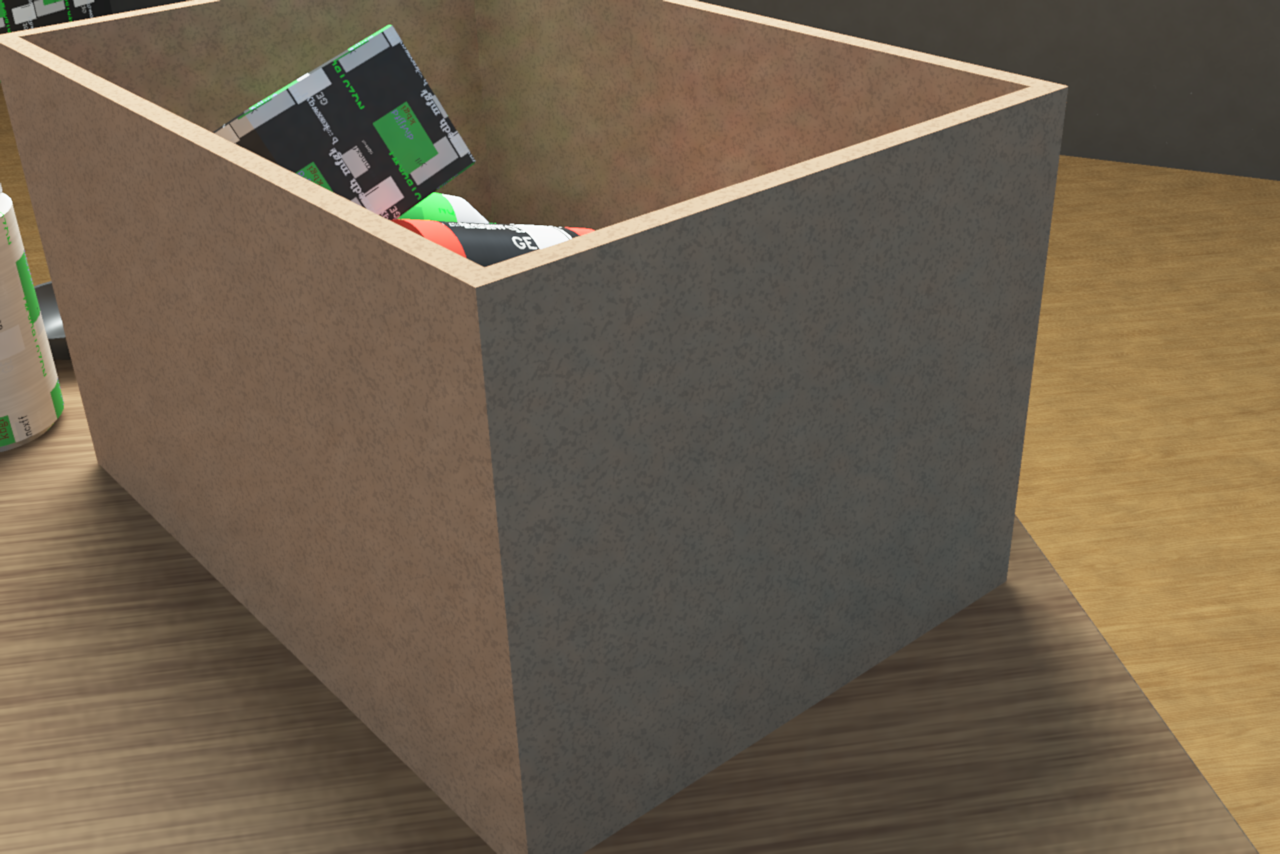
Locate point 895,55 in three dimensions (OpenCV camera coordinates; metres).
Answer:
(0.101, -0.147, 0.551)

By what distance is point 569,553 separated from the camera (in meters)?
0.42

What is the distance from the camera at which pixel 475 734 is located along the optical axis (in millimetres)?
463

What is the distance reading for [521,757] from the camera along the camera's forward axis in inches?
17.45

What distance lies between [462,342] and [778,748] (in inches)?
9.04

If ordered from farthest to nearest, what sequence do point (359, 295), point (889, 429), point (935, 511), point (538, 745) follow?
point (935, 511) → point (889, 429) → point (538, 745) → point (359, 295)

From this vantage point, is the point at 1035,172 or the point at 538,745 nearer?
the point at 538,745

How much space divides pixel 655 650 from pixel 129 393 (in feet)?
1.01

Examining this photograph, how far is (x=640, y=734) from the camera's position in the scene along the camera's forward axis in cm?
48.0

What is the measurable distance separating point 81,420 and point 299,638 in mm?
274

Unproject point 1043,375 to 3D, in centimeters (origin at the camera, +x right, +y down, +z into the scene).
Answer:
(72.0, -9.2, 249.1)

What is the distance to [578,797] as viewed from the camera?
1.543 feet

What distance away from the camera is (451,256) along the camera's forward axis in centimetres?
38.2

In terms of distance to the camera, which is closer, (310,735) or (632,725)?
(632,725)

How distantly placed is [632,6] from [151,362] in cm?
27.6

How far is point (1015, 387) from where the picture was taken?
1.836ft

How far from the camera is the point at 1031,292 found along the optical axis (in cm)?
54.1

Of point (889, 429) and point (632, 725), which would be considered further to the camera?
point (889, 429)

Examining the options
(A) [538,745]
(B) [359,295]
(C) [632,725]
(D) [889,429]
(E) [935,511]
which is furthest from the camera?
(E) [935,511]

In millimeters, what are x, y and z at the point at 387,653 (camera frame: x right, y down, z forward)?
(-90, 81, 500)

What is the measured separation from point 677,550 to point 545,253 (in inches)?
4.79

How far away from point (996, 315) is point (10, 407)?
504 mm

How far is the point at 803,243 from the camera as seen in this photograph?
44.2cm
